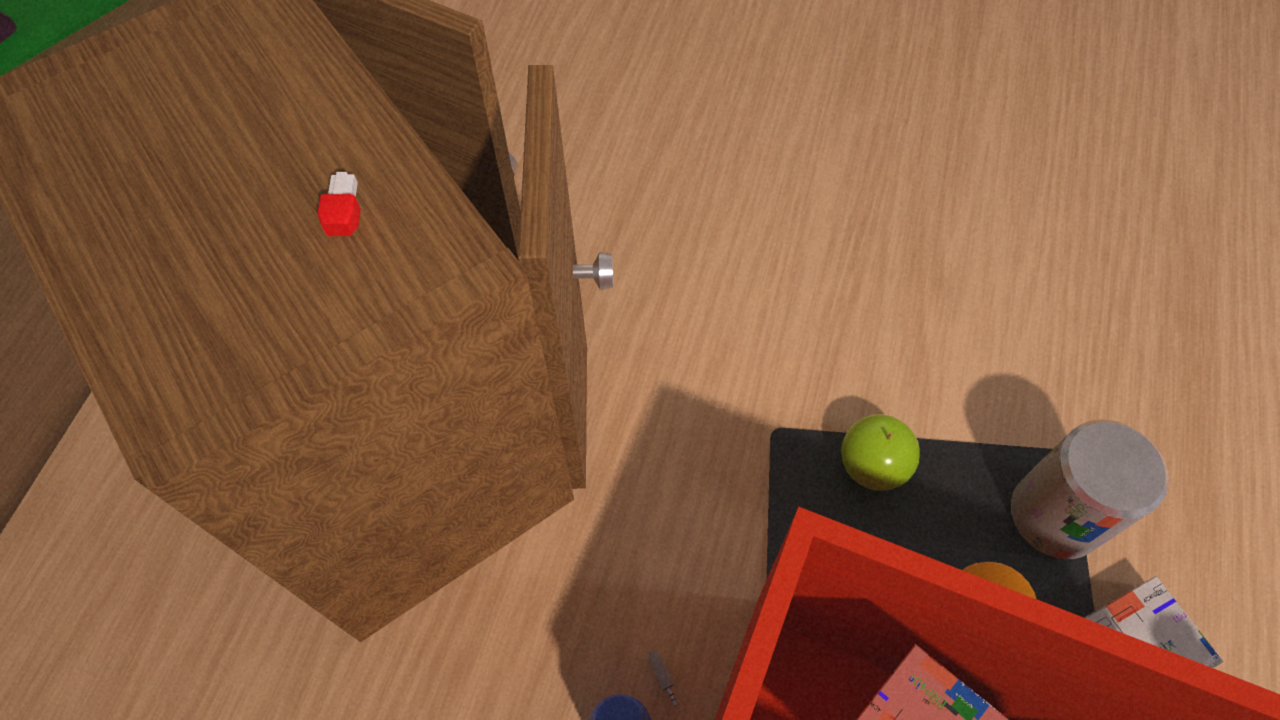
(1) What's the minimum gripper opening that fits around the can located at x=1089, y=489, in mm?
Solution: Probably around 74 millimetres.
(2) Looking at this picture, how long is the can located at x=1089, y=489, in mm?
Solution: 120 millimetres or so.
